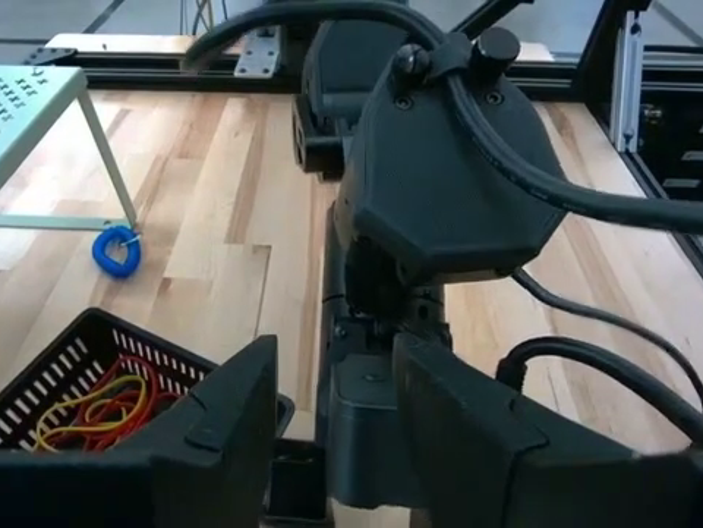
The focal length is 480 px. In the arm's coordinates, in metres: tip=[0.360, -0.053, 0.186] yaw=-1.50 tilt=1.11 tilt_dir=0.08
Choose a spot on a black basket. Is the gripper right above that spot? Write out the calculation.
Black basket: pixel (101, 396)
Where the gripper would land: (331, 431)
Offset right in the picture ≈ -0.142 m
Offset up in the picture ≈ 0.092 m
Picture right, in the arm's axes = (cos(yaw), sin(yaw)) = (cos(-1.50), sin(-1.50)) = (0.071, -0.997)
Picture up, in the arm's axes = (-sin(yaw), cos(yaw)) = (0.997, 0.071)
Move = offset right * picture right + offset up * picture up = -0.142 * (0.071, -0.997) + 0.092 * (0.997, 0.071) = (0.082, 0.148) m
Target = tip + move = (0.360, -0.053) + (0.082, 0.148) = (0.442, 0.095) m
Distance to move = sqrt(0.082^2 + 0.148^2) = 0.169 m
Lined up (within 0.02 m)? 0.169 >= 0.02, so no
